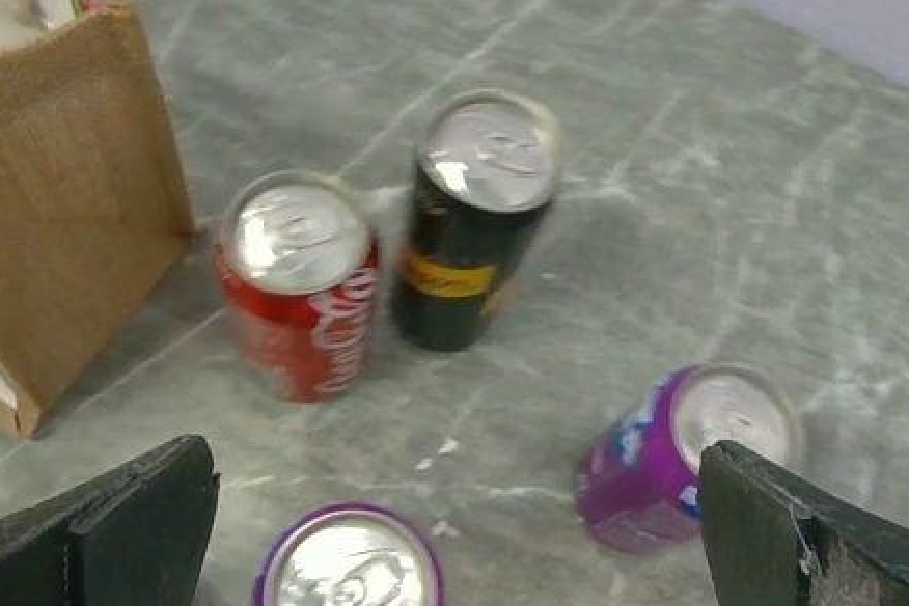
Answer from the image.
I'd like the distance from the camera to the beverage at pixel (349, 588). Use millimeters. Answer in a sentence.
The camera is separated from the beverage at pixel (349, 588) by 265 mm.
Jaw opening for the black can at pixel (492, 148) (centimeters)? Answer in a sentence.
Edge to edge, the black can at pixel (492, 148) spans 4.9 cm.
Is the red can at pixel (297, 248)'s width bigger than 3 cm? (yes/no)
yes
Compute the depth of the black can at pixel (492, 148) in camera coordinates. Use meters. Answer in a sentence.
The distance from the camera to the black can at pixel (492, 148) is 0.304 m.
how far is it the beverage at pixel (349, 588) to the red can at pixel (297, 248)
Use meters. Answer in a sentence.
The 3D distance between the beverage at pixel (349, 588) and the red can at pixel (297, 248) comes to 0.127 m.
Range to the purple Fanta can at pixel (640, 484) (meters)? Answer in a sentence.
Seen from the camera, the purple Fanta can at pixel (640, 484) lies at a depth of 0.330 m.
